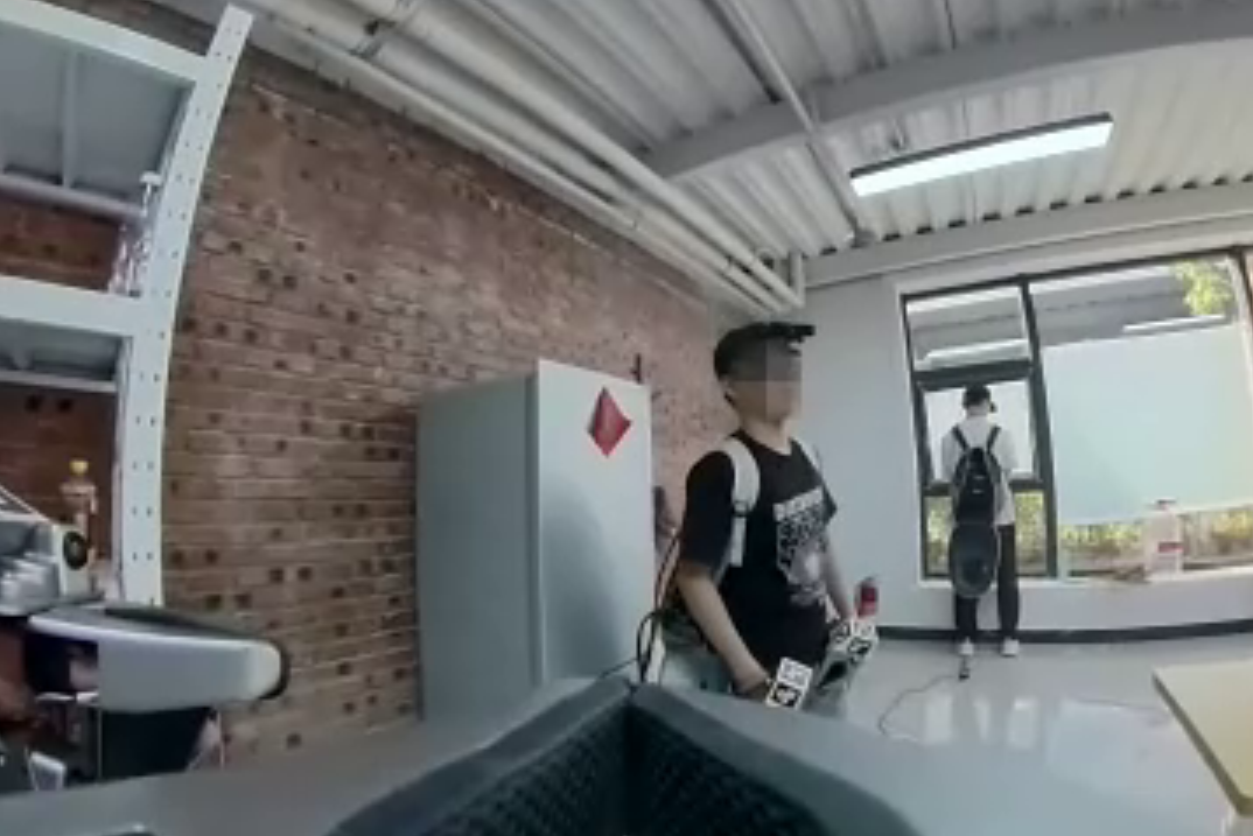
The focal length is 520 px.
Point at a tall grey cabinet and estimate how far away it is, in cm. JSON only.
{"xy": [526, 526], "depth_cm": 121.6}
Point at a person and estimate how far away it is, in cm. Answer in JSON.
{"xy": [775, 512], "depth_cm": 107.2}
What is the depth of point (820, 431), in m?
3.745
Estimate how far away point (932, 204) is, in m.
2.982
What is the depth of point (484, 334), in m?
1.848
